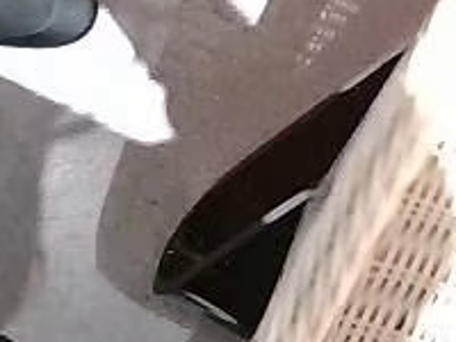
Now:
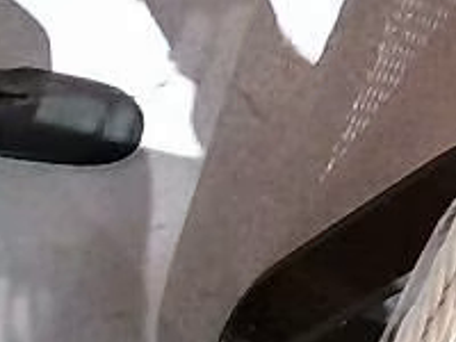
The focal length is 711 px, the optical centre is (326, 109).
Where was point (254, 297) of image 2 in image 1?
[203, 208]
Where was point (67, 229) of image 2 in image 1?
[4, 117]
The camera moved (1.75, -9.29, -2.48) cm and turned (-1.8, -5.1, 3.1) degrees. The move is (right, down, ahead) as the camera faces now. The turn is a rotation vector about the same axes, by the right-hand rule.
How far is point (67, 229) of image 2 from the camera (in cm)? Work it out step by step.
Match in image 1: (4, 117)
Lens distortion: small
With the camera's turn undone = (4, 117) rotated by (1.8, 5.1, -3.1) degrees = (78, 110)
Disparity in y = 110 - 229 = -119 px
Pixels from centre = 110 - 109 = 1 px
Depth = (focal length × move down - pixels from centre × move ahead) / disparity = (711 × (-9.29) - 1 × (-2.48)) / (-119) = (-6605.19 - (-2.48)) / (-119) = -6602.71 / (-119) = 55.5 cm
